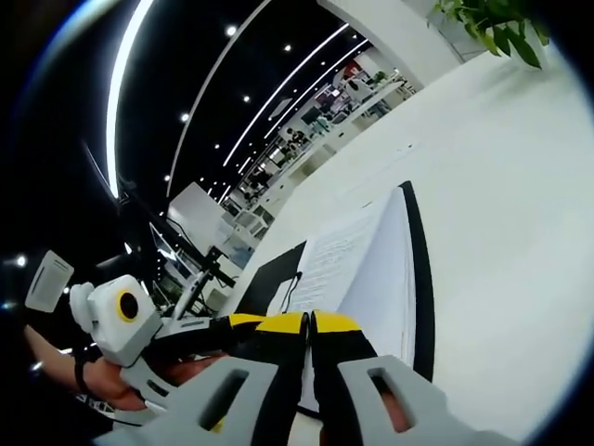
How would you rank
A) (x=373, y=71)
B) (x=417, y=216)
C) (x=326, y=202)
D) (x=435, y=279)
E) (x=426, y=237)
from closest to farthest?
(x=435, y=279) < (x=426, y=237) < (x=417, y=216) < (x=326, y=202) < (x=373, y=71)

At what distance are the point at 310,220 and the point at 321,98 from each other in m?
4.97

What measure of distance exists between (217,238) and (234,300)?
13.724ft

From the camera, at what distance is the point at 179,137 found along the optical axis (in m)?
2.92

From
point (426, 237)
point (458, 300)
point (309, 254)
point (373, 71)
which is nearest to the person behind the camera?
point (458, 300)

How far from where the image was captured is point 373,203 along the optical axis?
310mm

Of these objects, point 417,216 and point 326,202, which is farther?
point 326,202

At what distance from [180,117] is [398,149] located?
362.3cm

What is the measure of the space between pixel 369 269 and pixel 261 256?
526 mm

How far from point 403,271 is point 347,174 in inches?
17.79

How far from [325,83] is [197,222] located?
18.817 feet

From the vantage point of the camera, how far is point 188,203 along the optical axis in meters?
4.29

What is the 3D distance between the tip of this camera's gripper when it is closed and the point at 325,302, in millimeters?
106

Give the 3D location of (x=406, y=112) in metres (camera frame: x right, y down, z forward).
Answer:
(0.369, -0.412, 0.548)

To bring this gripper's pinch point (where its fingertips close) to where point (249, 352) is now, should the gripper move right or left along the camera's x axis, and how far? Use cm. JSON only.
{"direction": "left", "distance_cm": 2.6}

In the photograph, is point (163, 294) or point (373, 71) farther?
point (373, 71)

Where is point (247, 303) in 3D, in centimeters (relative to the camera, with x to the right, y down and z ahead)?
(-14.3, 19.0, 45.4)

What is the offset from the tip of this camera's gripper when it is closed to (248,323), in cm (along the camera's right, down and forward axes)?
(-5.8, 3.2, 4.5)

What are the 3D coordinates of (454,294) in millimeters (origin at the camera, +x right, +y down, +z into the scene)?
(119, 53, 116)

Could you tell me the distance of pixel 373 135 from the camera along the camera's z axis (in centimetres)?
67.2

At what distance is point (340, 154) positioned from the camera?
0.90 meters

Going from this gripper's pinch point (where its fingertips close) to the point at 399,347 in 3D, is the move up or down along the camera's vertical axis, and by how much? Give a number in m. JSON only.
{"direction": "down", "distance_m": 0.026}

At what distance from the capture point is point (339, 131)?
2.16 meters

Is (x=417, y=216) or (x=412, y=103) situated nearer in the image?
(x=417, y=216)

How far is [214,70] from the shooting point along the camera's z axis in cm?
187.5

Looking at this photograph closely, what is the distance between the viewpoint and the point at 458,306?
0.11m

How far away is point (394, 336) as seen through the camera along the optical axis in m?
0.12
